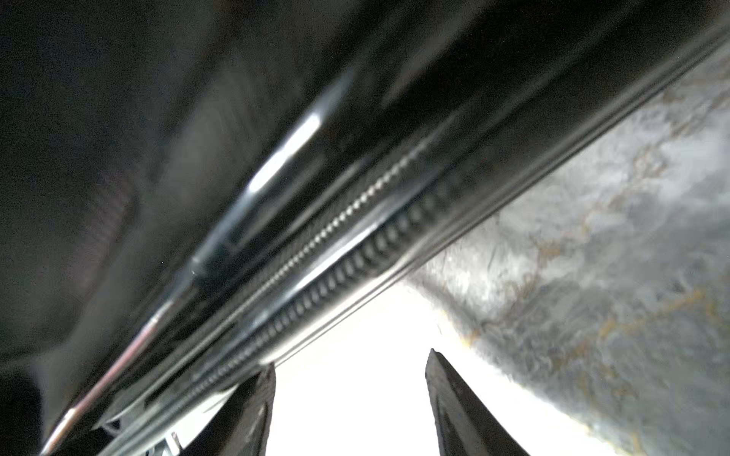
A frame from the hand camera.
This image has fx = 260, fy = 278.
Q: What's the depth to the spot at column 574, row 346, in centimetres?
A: about 10.7 cm
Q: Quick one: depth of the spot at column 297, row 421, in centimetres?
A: about 17.8 cm
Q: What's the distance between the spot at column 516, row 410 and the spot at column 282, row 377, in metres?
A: about 0.106 m
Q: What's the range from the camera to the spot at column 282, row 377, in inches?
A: about 3.3 in
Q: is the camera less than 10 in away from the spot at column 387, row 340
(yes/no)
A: yes
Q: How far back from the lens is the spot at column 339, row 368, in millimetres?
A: about 164 mm
